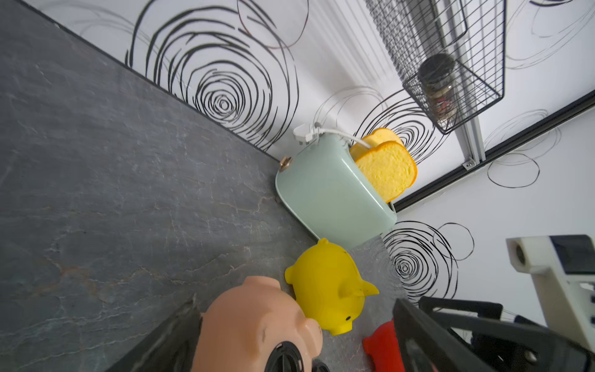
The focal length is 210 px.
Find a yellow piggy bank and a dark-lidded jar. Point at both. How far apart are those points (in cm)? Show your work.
Yellow piggy bank: pixel (331, 290), depth ~ 27.9 cm
Dark-lidded jar: pixel (434, 73), depth ~ 27.7 cm
Gap in the image plane ~ 30.4 cm
Depth gap = 27.9 - 27.7 = 0.2 cm
Straight-line distance = sqrt(gap in the image plane**2 + depth gap**2) = sqrt(30.4**2 + 0.2**2) = 30.4 cm
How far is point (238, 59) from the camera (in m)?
0.392
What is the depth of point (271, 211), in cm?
40.3
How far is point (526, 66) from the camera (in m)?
0.502
